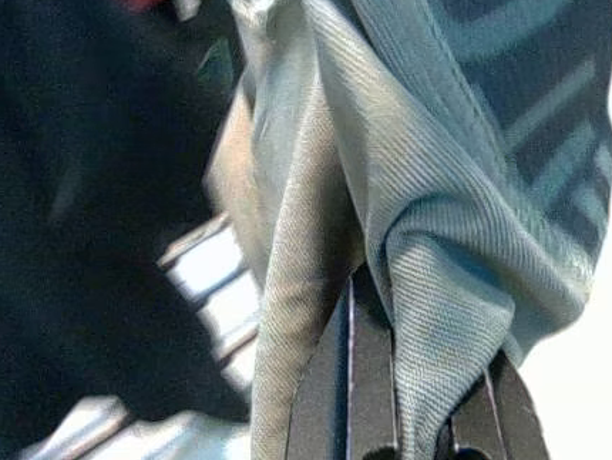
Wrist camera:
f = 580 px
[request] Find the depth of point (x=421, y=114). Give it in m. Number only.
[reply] 0.081
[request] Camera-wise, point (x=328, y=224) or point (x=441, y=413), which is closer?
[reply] point (x=441, y=413)
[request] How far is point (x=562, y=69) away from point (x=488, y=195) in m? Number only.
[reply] 0.038
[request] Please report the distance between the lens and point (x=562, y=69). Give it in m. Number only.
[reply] 0.100
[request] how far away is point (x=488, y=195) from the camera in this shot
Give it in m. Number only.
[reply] 0.080
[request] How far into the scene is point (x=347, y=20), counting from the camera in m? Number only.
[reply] 0.084
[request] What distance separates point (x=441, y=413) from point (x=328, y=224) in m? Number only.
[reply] 0.039
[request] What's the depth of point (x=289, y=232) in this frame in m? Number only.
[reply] 0.099
